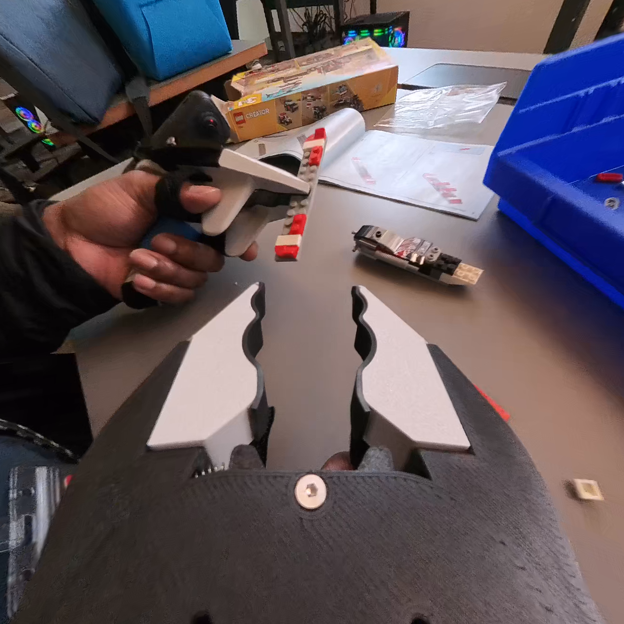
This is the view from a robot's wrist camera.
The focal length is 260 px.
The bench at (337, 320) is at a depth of 8.3 inches.
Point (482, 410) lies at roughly 2.8 inches from the camera.
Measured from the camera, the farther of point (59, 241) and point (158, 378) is point (59, 241).
